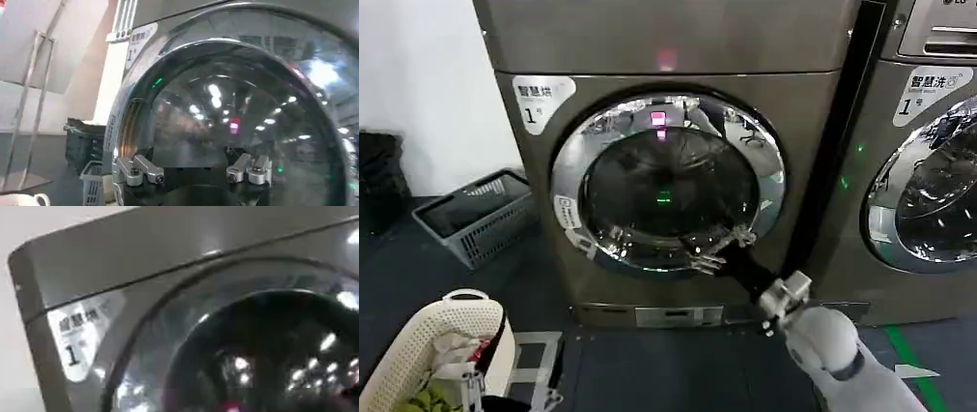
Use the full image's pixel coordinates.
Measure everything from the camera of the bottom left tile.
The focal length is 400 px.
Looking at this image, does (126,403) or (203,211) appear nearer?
(126,403)

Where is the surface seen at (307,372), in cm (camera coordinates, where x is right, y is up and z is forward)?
(21.4, -10.7, 65.8)

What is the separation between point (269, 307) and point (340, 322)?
122mm

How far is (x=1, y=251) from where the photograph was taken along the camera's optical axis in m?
1.482

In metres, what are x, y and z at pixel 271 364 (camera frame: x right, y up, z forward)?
(0.154, -0.093, 0.662)

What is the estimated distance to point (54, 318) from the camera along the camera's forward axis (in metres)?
0.626

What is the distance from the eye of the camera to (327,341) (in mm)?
664

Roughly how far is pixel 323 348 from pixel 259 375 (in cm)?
11.7

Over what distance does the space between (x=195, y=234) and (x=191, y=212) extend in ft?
0.149

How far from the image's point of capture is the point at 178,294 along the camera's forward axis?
2.077 ft

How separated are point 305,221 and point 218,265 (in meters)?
0.200

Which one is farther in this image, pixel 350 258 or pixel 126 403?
pixel 350 258

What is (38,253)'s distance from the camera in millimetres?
666

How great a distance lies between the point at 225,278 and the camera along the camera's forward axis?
25.19 inches

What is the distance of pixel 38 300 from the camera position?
2.100 ft

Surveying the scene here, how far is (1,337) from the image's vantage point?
1.351 metres

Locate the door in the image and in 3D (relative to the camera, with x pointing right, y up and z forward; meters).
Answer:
(275, 395), at (0.158, -0.144, 0.649)
